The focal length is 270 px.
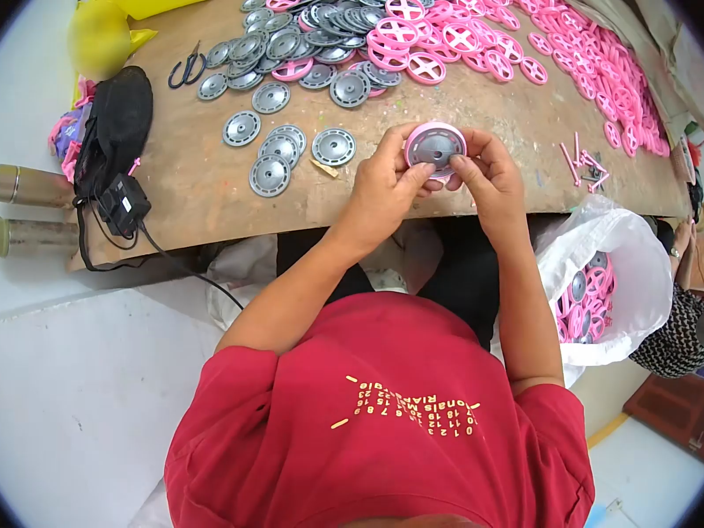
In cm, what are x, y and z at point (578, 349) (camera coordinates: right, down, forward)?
(40.0, 14.8, 33.2)

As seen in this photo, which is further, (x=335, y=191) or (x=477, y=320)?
(x=477, y=320)

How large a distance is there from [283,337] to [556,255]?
37.5 cm

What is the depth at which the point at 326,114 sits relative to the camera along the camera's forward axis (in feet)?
1.11

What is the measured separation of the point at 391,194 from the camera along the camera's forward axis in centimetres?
23.3

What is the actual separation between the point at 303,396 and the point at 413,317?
216mm

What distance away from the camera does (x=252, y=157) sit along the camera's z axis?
0.34m

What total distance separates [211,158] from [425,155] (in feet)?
0.97

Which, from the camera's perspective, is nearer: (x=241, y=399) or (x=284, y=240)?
(x=241, y=399)

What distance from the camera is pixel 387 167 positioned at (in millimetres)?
231

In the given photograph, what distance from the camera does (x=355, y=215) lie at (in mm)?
248

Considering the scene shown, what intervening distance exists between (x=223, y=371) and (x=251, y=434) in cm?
9.5

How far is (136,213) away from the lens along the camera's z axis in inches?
12.28

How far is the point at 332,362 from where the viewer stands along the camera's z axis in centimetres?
27.3

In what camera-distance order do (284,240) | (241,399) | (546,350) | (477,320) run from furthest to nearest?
(477,320), (284,240), (546,350), (241,399)

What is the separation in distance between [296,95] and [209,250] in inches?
32.53

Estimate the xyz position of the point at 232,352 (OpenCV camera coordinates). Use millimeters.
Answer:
(-132, 98, 267)

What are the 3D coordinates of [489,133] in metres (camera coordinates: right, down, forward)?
(0.134, -0.127, 0.218)

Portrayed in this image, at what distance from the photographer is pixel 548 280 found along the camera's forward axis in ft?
0.99

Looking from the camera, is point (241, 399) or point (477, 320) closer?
point (241, 399)

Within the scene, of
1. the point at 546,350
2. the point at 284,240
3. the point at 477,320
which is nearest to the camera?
the point at 546,350

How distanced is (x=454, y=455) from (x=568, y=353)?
0.35 m

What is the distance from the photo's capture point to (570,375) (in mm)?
372
